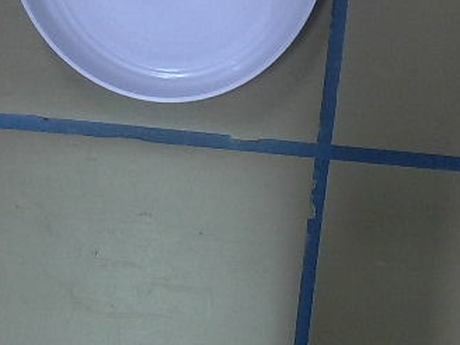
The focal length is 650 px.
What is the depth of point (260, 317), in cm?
46.9
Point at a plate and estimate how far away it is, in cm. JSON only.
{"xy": [164, 16], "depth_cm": 42.4}
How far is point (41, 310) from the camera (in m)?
0.473
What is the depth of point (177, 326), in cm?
47.2
